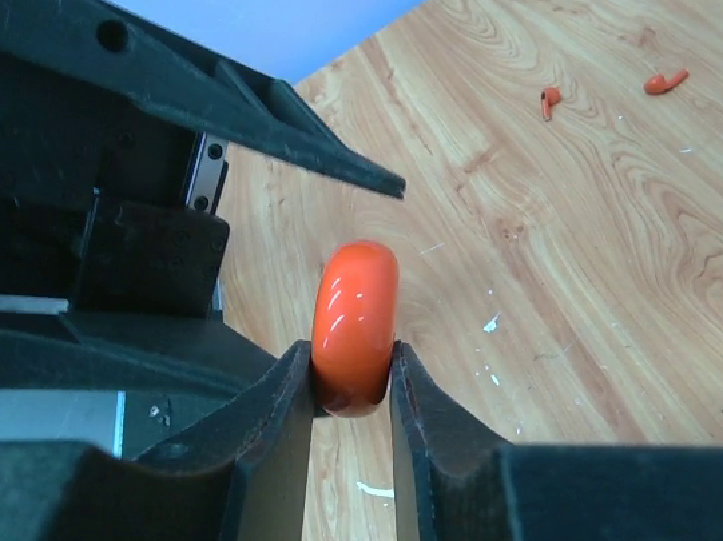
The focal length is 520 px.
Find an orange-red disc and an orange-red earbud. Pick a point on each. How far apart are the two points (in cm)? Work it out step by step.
Orange-red disc: at (357, 295), depth ≈ 12.4 cm
Orange-red earbud: at (656, 86), depth ≈ 41.1 cm
Offset across the image ≈ 28.0 cm
Depth offset = 41.1 - 12.4 = 28.7 cm
Straight-line distance = √(offset across the image² + depth offset²) = √(28.0² + 28.7²) = 40.1 cm
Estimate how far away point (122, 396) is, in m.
0.51
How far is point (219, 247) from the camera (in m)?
0.20
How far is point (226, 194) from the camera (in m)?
0.63
